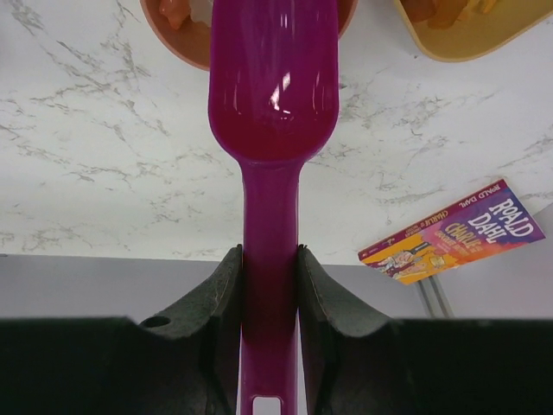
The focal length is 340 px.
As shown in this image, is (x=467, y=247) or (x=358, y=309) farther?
(x=467, y=247)

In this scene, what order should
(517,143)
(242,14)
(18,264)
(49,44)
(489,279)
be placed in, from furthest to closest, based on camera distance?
(489,279), (18,264), (517,143), (49,44), (242,14)

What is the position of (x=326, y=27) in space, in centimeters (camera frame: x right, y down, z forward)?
(1.6, -5.8, 10.7)

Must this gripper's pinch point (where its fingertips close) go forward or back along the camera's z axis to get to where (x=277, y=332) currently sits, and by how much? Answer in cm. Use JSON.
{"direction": "back", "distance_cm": 2.7}

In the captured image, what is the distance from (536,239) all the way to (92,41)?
52.0cm

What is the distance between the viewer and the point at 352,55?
0.232 m

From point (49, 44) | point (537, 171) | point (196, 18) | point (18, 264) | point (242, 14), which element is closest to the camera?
point (242, 14)

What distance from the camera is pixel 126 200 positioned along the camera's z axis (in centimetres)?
32.8

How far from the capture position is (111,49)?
0.211 meters

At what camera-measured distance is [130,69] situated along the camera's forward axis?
0.730ft

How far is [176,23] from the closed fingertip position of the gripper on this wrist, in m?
0.129

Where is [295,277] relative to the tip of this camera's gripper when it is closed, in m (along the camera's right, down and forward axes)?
(0.009, 0.006, -0.021)

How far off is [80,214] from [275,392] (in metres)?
0.300

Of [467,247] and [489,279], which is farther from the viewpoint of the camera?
[489,279]

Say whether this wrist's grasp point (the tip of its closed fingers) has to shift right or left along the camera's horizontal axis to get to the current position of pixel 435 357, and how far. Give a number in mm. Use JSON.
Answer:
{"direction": "right", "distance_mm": 17}

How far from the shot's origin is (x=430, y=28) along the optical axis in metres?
0.195

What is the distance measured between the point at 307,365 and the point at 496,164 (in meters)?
0.345

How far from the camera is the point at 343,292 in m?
0.093

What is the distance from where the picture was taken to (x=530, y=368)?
31mm

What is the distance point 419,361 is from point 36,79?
0.273 m

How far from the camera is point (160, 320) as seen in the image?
0.073 m

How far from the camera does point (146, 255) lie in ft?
1.365

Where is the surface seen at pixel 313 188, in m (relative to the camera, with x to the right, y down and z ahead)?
(0.039, -0.020, 0.346)

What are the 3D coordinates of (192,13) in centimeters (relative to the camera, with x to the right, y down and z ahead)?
(-4.4, -10.4, 18.0)

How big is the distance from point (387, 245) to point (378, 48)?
0.903ft

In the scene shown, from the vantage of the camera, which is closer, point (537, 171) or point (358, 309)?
point (358, 309)

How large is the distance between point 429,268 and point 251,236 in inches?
17.59
